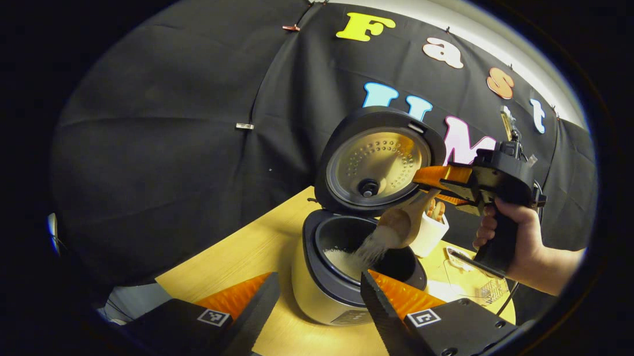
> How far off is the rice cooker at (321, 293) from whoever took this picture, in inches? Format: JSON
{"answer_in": 7.2}
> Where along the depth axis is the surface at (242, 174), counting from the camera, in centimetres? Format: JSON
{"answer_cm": 90.1}
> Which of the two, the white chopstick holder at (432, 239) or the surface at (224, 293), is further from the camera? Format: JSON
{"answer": "white chopstick holder at (432, 239)"}
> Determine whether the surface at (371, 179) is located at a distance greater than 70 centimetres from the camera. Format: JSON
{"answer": false}
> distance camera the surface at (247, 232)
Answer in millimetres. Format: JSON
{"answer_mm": 429}
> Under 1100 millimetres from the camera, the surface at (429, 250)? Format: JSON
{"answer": true}
